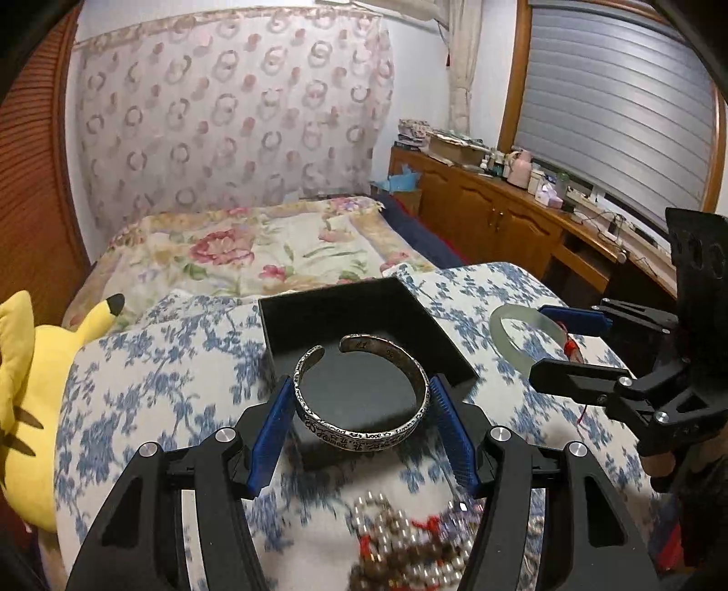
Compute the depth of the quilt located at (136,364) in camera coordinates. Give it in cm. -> 20.4
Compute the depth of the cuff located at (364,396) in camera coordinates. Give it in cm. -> 21.3
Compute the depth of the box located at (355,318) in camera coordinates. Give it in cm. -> 25.9
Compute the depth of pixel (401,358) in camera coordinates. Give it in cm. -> 14.0
